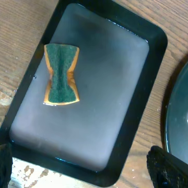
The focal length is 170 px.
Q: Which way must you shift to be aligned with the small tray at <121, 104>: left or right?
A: Looks like right.
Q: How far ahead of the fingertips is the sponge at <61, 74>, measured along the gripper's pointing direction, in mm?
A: 164 mm along the approach axis.
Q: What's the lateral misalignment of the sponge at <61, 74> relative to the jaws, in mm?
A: About 26 mm to the left.
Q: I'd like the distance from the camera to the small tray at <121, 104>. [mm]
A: The small tray at <121, 104> sits about 298 mm away.
